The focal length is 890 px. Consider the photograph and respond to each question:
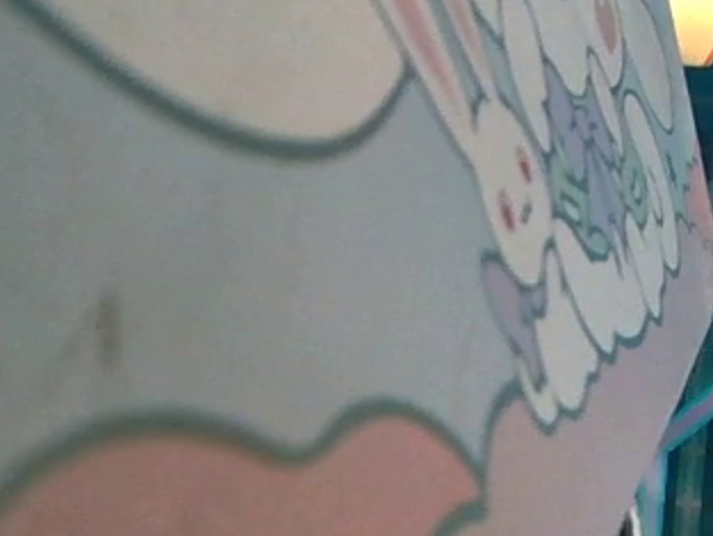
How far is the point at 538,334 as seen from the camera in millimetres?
73

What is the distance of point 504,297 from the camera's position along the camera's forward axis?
0.070m

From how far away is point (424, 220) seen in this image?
63 mm

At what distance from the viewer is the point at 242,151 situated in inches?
1.93

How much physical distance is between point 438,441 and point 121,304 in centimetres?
2.6

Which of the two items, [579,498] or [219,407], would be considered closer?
[219,407]

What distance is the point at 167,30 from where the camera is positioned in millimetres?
46

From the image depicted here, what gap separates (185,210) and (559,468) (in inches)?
1.65

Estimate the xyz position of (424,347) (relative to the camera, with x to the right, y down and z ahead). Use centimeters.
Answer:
(0.5, 0.5, 5.9)

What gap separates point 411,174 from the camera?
62 mm

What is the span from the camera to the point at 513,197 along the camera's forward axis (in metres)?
0.075

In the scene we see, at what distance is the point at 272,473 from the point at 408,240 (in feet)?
0.069

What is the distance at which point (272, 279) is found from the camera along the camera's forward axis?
49 mm

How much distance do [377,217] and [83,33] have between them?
2.3 centimetres

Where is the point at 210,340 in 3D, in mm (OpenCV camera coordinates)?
(-7, 4, 44)

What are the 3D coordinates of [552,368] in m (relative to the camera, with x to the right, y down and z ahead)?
(0.016, 0.008, 0.074)

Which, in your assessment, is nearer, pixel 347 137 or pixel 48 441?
pixel 48 441

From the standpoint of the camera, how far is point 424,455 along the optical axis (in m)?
0.057

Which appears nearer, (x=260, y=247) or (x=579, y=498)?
(x=260, y=247)

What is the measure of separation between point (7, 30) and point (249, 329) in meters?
0.018
